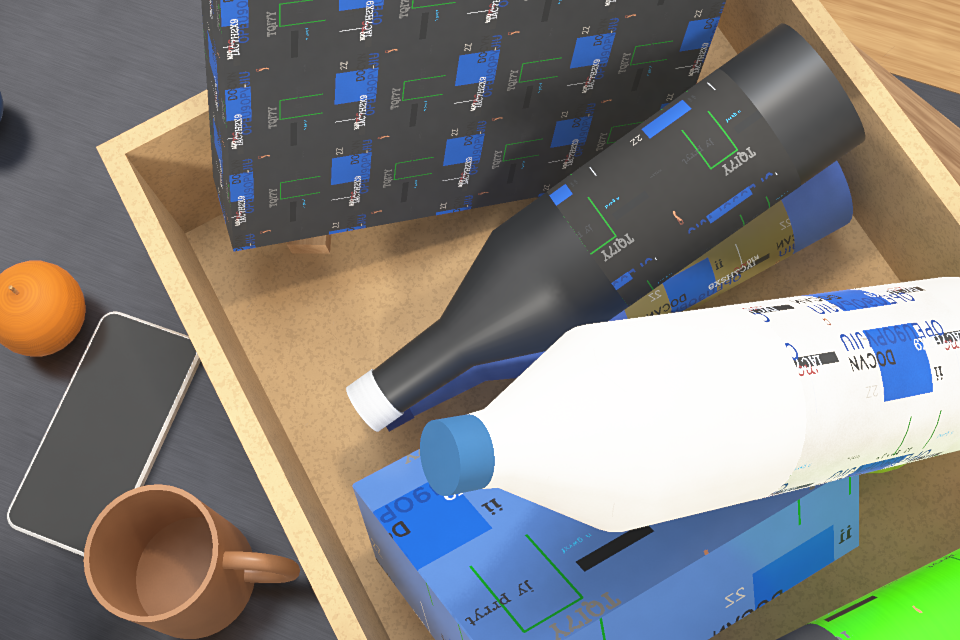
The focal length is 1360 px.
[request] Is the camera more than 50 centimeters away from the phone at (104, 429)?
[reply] Yes.
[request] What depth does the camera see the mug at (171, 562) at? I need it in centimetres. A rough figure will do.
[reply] Roughly 82 centimeters.
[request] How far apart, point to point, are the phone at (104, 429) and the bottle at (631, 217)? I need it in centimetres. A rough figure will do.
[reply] Close to 37 centimeters.
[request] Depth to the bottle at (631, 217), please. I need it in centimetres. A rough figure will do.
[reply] Roughly 69 centimeters.
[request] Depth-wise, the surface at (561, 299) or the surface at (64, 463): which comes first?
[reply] It's the surface at (561, 299).
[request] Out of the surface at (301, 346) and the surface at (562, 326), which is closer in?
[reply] That would be the surface at (562, 326).
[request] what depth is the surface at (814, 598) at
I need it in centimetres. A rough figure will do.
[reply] Its depth is about 78 centimeters.
